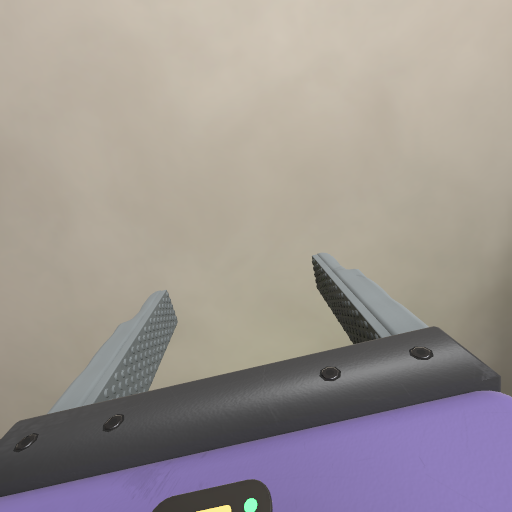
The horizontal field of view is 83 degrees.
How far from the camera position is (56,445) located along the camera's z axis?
0.063 meters

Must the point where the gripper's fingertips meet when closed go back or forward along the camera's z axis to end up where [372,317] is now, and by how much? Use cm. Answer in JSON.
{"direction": "back", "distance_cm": 8.3}

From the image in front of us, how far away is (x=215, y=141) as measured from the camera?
1.951ft

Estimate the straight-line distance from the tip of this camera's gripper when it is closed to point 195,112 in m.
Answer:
0.513

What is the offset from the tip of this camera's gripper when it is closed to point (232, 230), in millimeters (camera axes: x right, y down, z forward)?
(-45, -79, 464)

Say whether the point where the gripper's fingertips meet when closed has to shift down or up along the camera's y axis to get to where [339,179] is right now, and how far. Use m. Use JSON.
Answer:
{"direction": "up", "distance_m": 0.188}

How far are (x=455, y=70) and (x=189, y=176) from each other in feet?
1.907

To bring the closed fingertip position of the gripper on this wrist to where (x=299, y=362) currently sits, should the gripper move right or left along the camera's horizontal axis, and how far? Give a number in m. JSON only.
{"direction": "right", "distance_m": 0.019}

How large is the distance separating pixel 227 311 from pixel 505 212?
691 mm

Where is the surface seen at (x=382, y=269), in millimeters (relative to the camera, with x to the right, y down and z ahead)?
(304, 32, 692)

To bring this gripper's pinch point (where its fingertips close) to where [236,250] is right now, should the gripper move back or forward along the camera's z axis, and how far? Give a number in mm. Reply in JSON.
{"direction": "forward", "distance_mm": 477}

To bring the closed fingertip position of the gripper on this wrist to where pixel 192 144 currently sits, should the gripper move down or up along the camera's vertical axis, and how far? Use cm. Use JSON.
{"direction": "up", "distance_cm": 25.2}

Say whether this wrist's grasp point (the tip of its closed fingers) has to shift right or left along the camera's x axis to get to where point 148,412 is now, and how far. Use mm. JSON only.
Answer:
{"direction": "left", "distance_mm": 17}

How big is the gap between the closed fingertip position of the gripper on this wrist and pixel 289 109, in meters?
0.518

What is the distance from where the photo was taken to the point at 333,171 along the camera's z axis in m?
0.623

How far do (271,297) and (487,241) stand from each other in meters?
0.531

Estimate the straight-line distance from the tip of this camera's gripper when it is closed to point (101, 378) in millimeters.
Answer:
96

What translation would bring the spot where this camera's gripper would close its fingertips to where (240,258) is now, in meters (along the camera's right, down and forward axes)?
(-0.028, -0.016, 0.483)

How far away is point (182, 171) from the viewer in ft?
1.994

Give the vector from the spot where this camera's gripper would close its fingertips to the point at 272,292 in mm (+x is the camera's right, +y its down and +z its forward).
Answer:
(48, 67, 511)
